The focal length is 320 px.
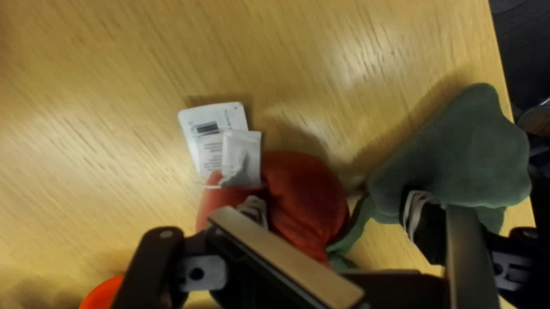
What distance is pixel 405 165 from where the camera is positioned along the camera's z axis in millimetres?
164

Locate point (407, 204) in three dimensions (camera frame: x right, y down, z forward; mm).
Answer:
(65, 24, 156)

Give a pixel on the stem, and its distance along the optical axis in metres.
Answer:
(354, 234), 0.176 metres

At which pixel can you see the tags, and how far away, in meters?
[212, 137], 0.164 meters

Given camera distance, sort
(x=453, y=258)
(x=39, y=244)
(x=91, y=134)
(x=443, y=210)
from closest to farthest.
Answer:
(x=453, y=258) < (x=443, y=210) < (x=91, y=134) < (x=39, y=244)

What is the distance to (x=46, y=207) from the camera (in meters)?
0.182

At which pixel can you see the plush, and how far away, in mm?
(307, 189), 158 mm

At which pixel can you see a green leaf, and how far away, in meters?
[464,147], 0.154 meters

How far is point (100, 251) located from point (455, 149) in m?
0.213

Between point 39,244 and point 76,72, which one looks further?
point 39,244

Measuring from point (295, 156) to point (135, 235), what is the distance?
0.112 m

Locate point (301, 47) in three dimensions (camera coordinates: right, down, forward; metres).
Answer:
(0.012, -0.050, 0.145)

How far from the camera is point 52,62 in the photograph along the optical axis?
145 mm

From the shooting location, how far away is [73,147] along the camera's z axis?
16.6 cm

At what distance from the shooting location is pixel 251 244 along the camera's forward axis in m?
0.104

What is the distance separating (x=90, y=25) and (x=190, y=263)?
11.3 centimetres

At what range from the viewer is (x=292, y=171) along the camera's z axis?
15.7cm

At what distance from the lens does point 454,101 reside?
0.153 metres

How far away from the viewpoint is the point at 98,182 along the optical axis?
176 millimetres

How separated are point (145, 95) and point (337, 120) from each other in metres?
0.096

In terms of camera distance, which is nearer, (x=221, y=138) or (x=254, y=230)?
(x=254, y=230)
